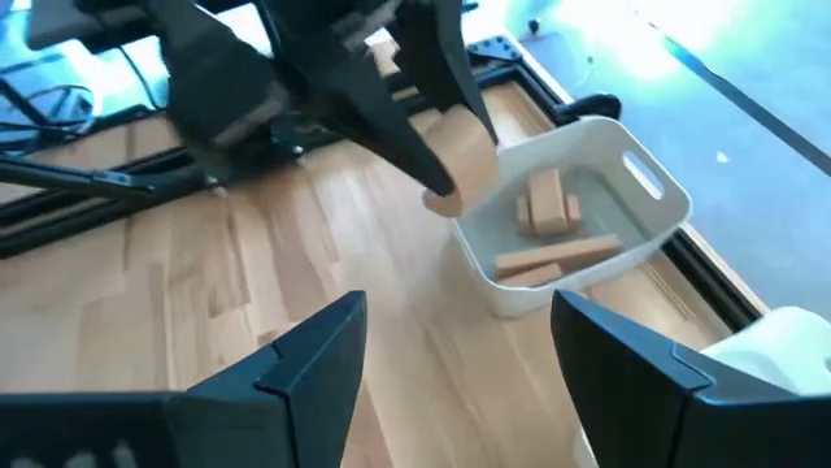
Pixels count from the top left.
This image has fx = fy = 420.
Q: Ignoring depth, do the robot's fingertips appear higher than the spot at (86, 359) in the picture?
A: yes
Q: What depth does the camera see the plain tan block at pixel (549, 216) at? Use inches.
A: 16.1in
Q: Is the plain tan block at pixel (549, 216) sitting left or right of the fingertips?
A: right
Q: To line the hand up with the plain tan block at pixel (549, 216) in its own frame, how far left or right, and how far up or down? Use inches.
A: right 4.4in / down 2.8in
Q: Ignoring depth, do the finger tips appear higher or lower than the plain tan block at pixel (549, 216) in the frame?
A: lower
